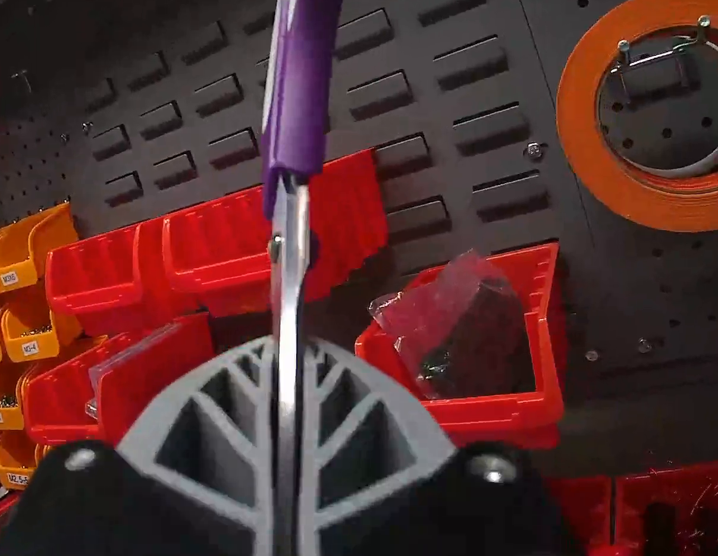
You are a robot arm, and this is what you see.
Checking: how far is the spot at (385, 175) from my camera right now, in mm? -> 456 mm.
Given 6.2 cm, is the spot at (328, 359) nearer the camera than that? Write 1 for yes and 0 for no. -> 0
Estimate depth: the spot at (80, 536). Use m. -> 0.067 m.
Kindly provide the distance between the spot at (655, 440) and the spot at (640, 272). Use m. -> 0.128 m.
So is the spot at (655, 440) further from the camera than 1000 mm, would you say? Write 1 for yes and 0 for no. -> 0
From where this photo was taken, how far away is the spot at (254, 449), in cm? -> 8.9 cm.
